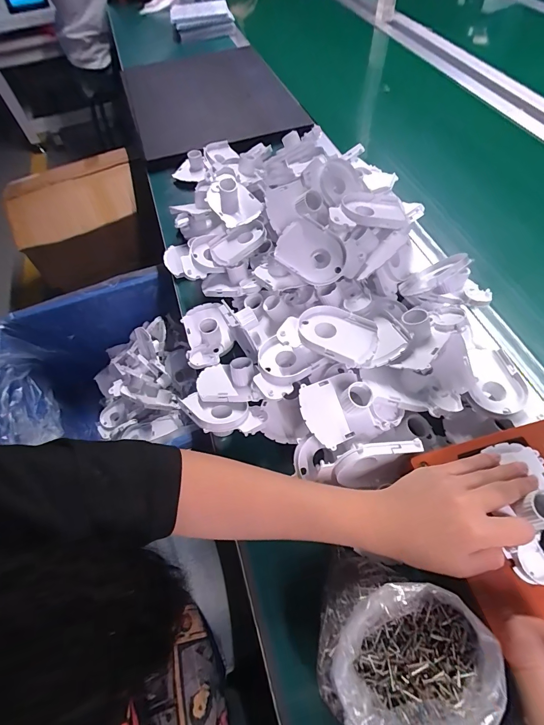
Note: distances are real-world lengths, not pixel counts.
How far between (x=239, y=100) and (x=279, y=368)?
32.00 inches

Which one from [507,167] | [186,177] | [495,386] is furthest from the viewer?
[507,167]

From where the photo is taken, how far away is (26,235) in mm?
1151

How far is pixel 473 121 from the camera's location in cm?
132.2

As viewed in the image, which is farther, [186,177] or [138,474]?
[186,177]

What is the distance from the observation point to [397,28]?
101.3 cm

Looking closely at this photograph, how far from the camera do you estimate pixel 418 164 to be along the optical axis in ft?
4.704

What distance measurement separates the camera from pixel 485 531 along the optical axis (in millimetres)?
245

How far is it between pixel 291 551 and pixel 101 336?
0.679 metres

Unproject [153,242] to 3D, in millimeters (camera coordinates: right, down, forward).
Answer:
(-394, -401, 1144)

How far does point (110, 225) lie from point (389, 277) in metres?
1.012

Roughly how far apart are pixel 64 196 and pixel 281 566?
124.5cm

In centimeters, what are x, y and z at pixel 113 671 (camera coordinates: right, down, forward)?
(-9.7, 18.9, 21.0)

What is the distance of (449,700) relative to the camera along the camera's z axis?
0.245 metres

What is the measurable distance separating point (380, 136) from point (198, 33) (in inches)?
28.27

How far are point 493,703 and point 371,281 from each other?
39.3 cm

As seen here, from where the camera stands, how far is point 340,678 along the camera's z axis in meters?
0.232

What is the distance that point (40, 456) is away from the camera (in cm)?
24.7

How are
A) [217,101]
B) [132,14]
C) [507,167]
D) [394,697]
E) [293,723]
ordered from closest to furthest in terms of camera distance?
1. [394,697]
2. [293,723]
3. [217,101]
4. [132,14]
5. [507,167]

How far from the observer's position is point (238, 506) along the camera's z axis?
0.301 metres

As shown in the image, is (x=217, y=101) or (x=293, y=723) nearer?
(x=293, y=723)

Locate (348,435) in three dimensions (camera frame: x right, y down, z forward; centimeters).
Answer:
(7.5, 7.3, 34.1)
